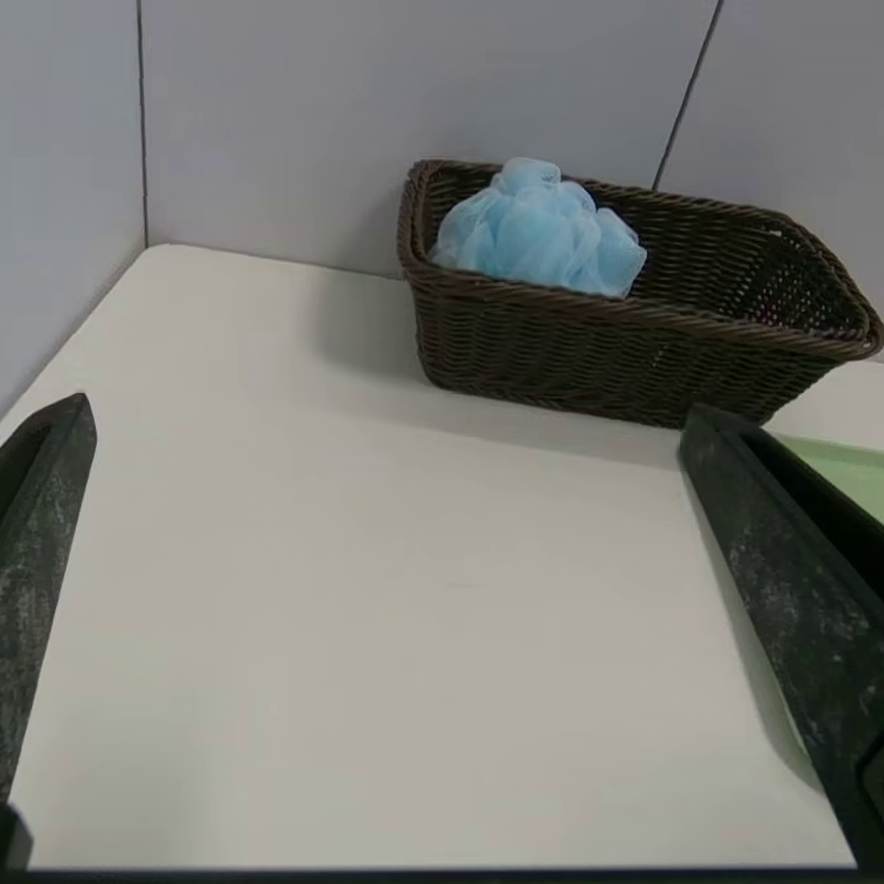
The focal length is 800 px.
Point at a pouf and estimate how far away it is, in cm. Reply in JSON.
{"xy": [539, 231], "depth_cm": 48.7}
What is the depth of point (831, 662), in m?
0.09
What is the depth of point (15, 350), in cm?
48.9
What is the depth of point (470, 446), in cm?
49.3
